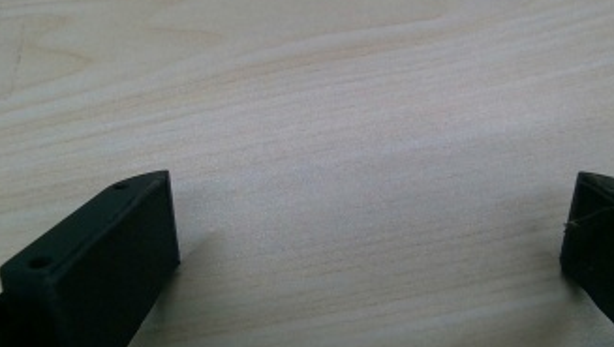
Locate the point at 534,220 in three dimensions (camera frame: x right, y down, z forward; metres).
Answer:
(0.059, 0.012, 0.102)

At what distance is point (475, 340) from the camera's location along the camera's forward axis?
9.2cm

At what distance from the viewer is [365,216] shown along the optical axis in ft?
0.348

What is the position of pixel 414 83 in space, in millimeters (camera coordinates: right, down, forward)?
(33, -27, 122)

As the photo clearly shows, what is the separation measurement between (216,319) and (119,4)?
11.4cm

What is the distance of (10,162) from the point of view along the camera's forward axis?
12.1 cm

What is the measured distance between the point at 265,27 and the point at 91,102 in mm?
59

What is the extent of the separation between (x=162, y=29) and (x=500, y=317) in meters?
0.133

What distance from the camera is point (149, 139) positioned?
0.121 metres

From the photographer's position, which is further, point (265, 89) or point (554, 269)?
point (265, 89)

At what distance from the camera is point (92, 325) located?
6.3 cm

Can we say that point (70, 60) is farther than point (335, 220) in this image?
Yes

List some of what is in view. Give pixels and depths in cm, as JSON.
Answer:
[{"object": "bare table", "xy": [338, 83], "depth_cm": 12.4}]

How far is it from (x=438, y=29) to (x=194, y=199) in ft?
0.306

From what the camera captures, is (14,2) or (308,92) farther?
(14,2)

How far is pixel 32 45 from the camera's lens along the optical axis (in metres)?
0.139

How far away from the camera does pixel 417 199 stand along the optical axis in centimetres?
10.7

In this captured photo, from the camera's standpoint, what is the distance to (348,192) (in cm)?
10.9
